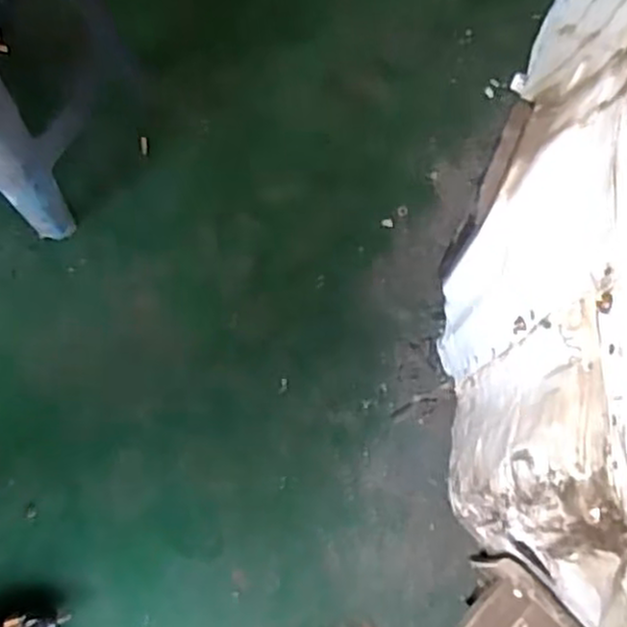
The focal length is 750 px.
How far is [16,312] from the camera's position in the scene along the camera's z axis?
4.167 feet

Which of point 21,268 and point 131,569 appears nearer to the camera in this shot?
point 131,569

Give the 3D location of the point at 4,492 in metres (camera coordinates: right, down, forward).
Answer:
(-0.497, 0.289, 1.181)

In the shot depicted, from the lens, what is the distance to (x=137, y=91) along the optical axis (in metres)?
1.267

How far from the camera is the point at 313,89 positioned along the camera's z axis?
1.352 metres

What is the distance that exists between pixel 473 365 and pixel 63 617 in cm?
81.9

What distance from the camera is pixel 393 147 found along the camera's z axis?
137.3cm

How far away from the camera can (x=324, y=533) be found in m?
1.188

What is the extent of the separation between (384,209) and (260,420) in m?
0.431

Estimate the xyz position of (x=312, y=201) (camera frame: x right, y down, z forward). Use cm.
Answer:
(-0.3, -19.5, 132.8)

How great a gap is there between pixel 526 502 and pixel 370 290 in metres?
0.784

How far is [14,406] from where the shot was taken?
1.218 m

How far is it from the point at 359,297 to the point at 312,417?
0.232 m

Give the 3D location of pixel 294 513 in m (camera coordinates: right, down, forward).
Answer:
(-0.031, 0.321, 1.188)

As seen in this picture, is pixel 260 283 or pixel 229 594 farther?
pixel 260 283

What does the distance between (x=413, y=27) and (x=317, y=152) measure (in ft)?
1.223

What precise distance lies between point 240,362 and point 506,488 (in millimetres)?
748

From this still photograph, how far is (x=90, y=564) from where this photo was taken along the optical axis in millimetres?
1148

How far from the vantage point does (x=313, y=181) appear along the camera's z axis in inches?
52.61

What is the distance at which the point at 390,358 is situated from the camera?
128.6 cm
